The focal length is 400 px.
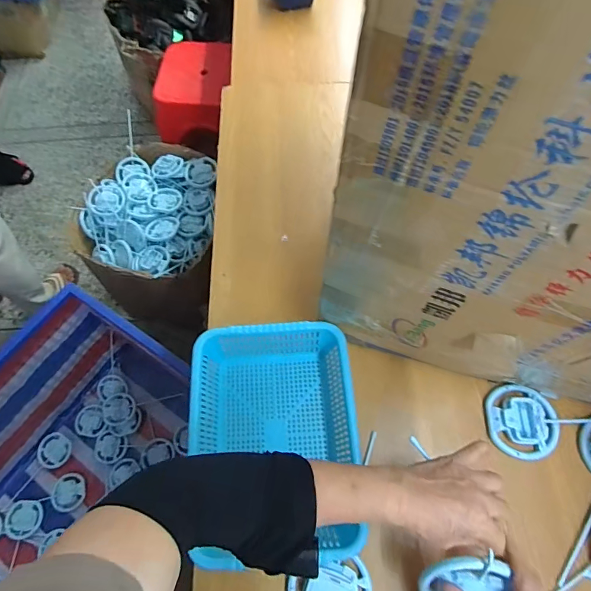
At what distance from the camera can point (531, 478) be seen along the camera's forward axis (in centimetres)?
57.6

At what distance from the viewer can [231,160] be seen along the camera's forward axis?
2.731 feet

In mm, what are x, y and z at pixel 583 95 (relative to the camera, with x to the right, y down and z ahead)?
(145, -101, 202)

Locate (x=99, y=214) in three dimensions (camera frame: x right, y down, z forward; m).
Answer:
(-0.602, -0.250, 1.229)

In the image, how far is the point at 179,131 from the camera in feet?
4.69

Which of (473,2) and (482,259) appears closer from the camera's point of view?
(473,2)

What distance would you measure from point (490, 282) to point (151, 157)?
126.1 centimetres

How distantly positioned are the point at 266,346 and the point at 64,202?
5.621ft

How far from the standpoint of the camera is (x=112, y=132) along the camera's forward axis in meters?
2.00

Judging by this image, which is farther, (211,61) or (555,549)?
(211,61)

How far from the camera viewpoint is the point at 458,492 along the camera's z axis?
1.261 feet

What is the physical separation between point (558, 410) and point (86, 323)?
1.20 metres

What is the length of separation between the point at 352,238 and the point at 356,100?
145 millimetres

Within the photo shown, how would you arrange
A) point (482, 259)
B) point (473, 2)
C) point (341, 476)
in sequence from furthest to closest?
point (341, 476)
point (482, 259)
point (473, 2)

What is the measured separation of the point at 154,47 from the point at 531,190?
5.869 ft

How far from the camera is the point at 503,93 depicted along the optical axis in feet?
0.70

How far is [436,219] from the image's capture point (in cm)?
31.5

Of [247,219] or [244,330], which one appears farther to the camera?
[247,219]

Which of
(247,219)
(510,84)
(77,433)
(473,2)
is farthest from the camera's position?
(77,433)

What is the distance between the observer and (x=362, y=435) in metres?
0.60

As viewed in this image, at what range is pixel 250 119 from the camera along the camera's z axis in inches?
34.96

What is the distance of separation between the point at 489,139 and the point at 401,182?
0.07m

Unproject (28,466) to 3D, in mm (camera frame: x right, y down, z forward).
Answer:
(-860, 551, 1289)
